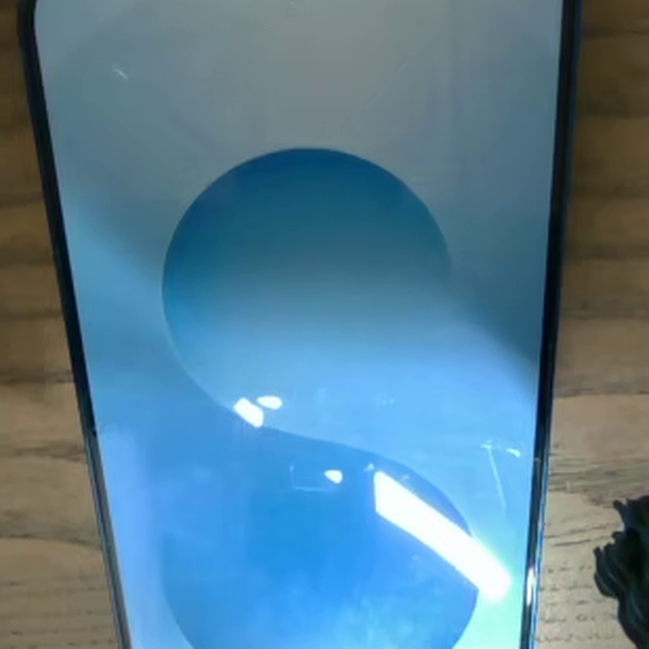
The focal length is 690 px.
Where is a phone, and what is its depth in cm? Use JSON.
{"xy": [301, 89], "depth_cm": 9.2}
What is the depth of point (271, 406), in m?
0.11
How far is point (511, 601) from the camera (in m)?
0.12
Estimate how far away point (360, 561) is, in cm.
11.6
